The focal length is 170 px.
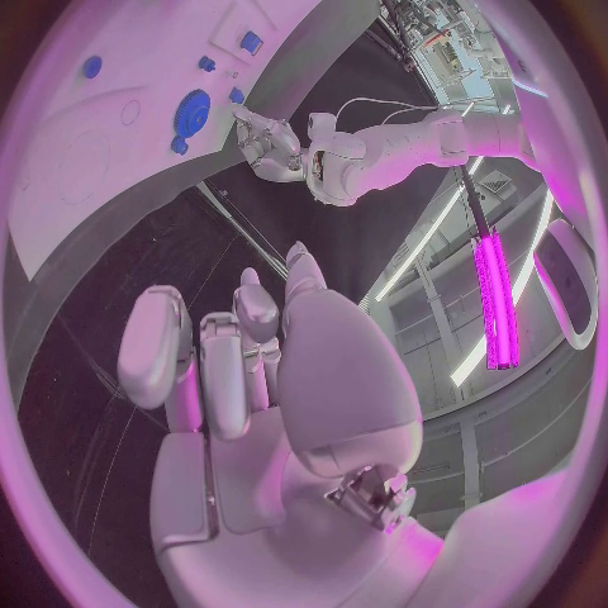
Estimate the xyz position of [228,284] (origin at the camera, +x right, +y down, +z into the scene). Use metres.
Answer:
(-0.356, -0.079, 0.831)

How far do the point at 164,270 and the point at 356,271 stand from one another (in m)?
1.323

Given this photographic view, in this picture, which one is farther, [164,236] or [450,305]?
[450,305]

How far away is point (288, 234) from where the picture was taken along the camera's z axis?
1.166 m

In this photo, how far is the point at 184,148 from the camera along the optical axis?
17.4cm

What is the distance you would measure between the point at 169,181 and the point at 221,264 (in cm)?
60.6

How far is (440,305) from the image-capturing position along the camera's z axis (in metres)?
1.987

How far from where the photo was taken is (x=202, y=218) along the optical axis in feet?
2.372

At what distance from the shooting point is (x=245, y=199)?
1.013 metres

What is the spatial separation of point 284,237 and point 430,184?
1.326 metres

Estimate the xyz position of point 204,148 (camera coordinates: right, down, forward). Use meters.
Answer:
(-0.182, -0.241, 0.251)

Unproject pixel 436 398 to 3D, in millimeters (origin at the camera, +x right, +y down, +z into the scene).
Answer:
(1849, 1019, 1718)

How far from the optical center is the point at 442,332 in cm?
179.7

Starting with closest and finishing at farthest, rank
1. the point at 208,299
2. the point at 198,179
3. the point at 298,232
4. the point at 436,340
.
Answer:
the point at 198,179 → the point at 208,299 → the point at 298,232 → the point at 436,340

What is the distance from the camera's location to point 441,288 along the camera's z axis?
2365 mm

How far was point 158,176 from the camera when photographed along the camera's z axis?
18.6cm

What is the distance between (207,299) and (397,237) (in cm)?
144.9

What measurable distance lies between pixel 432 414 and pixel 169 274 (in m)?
2.254

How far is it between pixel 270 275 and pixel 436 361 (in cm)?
252.7

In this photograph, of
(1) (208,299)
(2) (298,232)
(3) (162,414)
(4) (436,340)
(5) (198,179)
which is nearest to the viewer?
(5) (198,179)

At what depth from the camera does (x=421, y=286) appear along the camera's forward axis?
251.2 centimetres

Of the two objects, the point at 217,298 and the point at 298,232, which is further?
the point at 298,232

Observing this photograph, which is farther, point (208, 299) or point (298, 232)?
point (298, 232)
